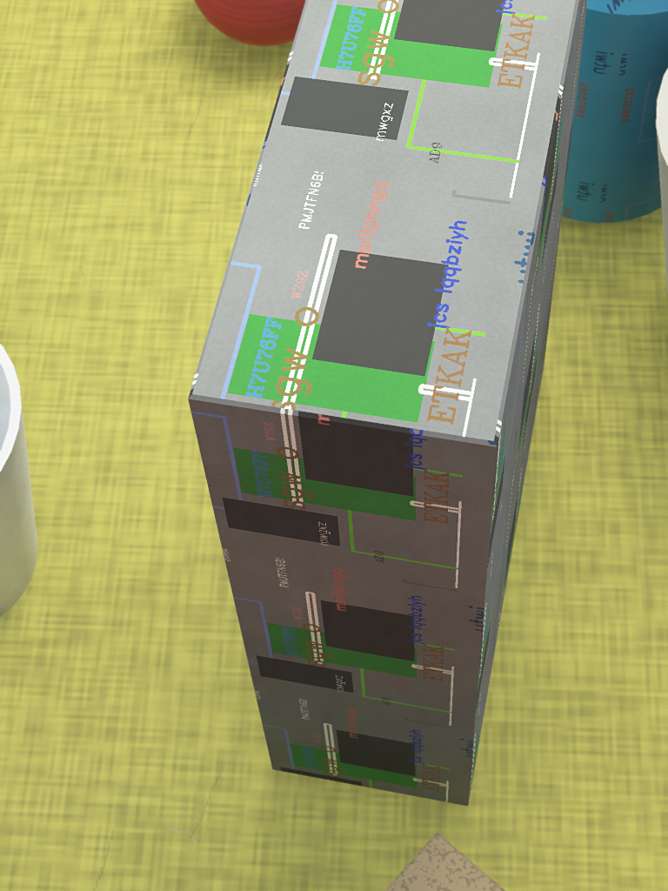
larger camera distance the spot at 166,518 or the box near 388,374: the spot at 166,518
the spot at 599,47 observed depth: 0.549 m
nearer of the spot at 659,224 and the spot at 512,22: the spot at 512,22
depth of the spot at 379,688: 0.450 m
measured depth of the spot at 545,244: 0.422 m
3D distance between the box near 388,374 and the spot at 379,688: 0.140 m
